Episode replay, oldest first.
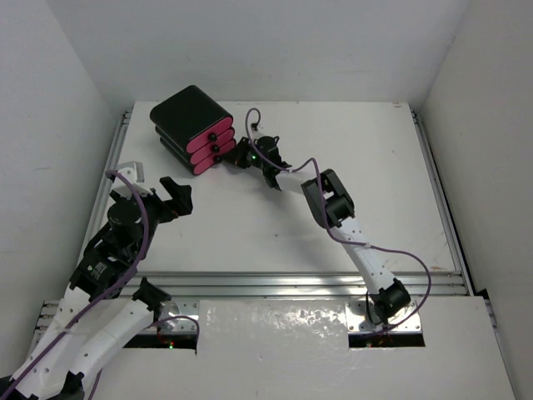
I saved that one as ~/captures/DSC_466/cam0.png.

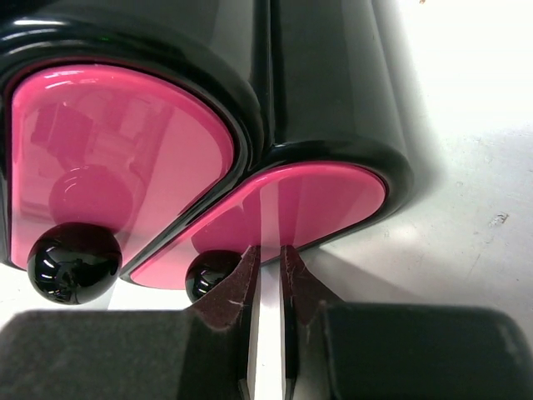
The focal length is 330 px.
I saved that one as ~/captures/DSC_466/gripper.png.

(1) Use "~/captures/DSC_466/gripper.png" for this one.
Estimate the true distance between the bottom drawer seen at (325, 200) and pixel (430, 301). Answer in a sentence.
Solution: distance from the bottom drawer seen at (325, 200) to pixel (430, 301) is roughly 4.6cm
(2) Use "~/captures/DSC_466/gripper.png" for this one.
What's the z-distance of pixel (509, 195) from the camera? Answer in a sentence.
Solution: Pixel (509, 195) lies at roughly 9.4cm from the camera.
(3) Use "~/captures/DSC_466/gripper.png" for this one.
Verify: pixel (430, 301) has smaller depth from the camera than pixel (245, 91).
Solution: no
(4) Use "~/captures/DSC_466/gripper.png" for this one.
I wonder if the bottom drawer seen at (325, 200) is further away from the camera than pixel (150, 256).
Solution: no
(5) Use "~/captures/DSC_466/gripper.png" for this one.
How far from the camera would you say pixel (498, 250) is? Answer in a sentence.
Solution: Along the camera's viewing axis, pixel (498, 250) is 9.2cm out.
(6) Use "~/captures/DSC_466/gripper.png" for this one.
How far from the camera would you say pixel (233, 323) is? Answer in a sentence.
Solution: The camera is separated from pixel (233, 323) by 6.7cm.
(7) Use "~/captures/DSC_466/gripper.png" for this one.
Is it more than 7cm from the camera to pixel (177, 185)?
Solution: yes
